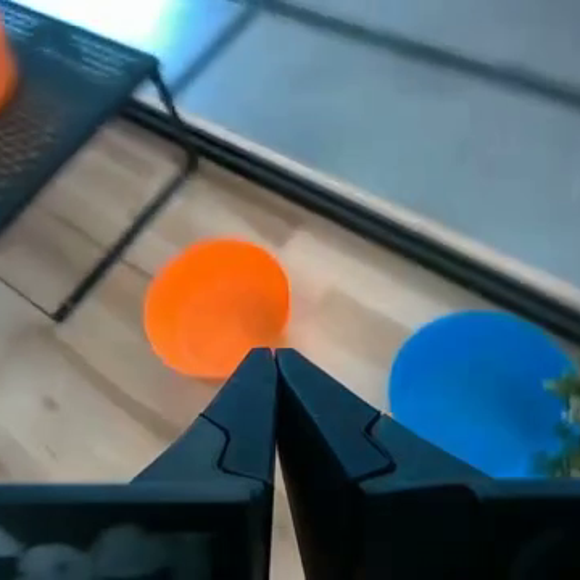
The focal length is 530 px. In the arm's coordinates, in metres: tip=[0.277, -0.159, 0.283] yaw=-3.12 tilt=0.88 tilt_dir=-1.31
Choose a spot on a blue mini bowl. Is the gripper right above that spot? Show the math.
Blue mini bowl: at (479, 361)
Going straight down, the gripper lands at: (367, 508)
Offset right in the image ≈ 0.089 m
Offset up in the image ≈ 0.095 m
Image right, in the arm's axes = (cos(yaw), sin(yaw)) = (cos(-3.12), sin(-3.12)) = (-1.000, -0.022)
Image up, in the arm's axes = (-sin(yaw), cos(yaw)) = (0.022, -1.000)
Move = offset right * image right + offset up * image up = 0.089 * (-1.000, -0.022) + 0.095 * (0.022, -1.000) = (-0.087, -0.097) m
New position = tip + move = (0.277, -0.159) + (-0.087, -0.097) = (0.190, -0.256) m
Length of the move = sqrt((-0.087)^2 + (-0.097)^2) = 0.130 m
Lined up (within 0.02 m)? 0.130 >= 0.02, so no
